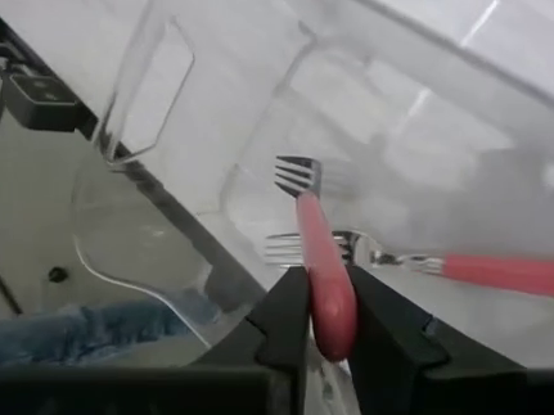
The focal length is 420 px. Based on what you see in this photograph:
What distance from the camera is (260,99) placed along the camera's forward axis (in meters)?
0.28

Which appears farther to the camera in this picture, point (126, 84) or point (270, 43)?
point (126, 84)

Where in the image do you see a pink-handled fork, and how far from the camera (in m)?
(319, 252), 0.109 m

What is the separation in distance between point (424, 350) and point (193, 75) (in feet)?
0.93

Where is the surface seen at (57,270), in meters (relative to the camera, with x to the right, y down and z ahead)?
(-0.994, 0.286, 1.875)

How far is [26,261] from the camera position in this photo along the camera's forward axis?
2.00 m

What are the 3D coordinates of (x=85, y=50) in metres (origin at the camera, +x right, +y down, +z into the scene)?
(-0.166, -0.136, 0.360)

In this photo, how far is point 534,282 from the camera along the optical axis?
0.21 metres

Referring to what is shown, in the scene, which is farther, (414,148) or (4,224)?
(4,224)

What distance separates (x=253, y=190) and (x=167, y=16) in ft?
0.49

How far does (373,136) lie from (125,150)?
8.32 inches

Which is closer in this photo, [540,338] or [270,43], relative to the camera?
[540,338]

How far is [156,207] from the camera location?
34.6cm

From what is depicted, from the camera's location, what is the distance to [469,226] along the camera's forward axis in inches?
8.85

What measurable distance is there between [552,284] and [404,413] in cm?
18.2

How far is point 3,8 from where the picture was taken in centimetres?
41.2

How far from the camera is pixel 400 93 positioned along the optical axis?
0.24m

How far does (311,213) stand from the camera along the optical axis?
143 millimetres
